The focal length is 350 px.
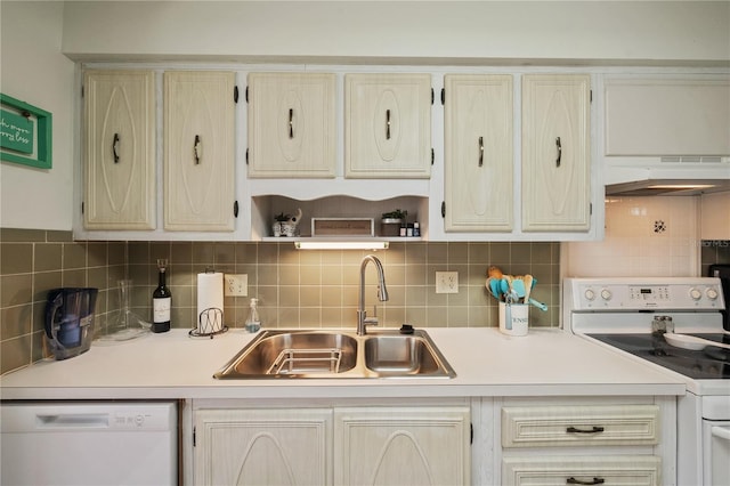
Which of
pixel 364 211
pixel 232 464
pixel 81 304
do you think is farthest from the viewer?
pixel 364 211

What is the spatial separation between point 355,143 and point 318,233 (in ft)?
1.42

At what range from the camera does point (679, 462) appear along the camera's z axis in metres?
1.16

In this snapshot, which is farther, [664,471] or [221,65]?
[221,65]

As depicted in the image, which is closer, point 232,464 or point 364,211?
point 232,464

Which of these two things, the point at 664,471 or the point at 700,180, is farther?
the point at 700,180

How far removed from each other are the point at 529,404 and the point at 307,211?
1.27 m

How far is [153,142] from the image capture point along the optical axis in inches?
57.9

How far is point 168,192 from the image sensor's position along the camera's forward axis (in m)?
1.47

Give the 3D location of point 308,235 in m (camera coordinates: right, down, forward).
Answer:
(-0.29, -0.04, 1.79)

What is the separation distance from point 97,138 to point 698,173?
2.53 meters

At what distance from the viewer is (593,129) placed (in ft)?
4.98

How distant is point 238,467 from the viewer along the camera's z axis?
114 cm

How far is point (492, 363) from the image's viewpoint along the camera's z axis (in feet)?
4.30

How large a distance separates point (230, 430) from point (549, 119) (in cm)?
172

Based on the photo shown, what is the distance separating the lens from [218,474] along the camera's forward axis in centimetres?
114

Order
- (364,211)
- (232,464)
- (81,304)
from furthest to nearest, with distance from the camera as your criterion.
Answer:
(364,211), (81,304), (232,464)

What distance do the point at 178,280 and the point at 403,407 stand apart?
4.28ft

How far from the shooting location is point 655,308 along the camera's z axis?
170 centimetres

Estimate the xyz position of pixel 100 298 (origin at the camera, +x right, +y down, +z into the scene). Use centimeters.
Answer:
(-123, 26, 163)

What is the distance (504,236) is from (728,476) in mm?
1022

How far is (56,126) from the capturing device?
1.41 m

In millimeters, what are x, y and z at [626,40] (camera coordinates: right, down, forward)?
(1097, -848, 1467)
